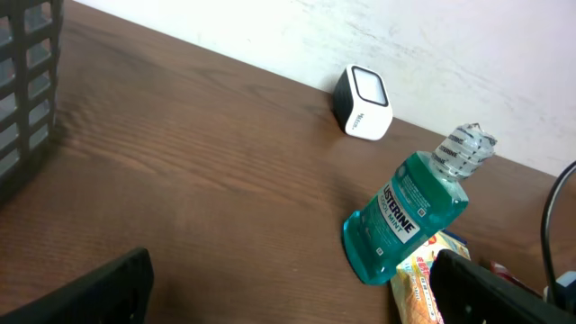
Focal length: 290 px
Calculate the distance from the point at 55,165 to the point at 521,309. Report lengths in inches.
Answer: 13.0
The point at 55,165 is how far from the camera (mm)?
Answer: 260
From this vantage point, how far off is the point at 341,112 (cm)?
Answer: 54.1
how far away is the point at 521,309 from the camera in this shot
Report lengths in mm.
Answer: 60
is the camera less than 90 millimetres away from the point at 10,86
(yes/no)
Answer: no
